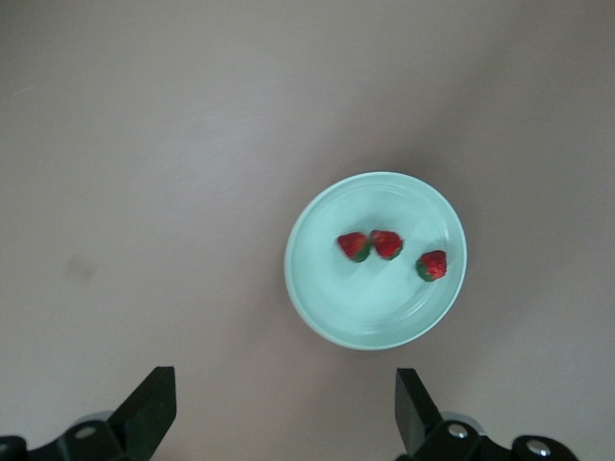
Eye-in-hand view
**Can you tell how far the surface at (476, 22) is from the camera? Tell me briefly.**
The depth is 39.1 cm.

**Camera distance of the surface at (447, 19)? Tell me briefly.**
Close to 38.9 cm.

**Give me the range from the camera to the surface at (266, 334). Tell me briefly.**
It's roughly 43.5 cm from the lens.

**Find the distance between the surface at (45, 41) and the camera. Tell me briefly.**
About 36.4 cm.

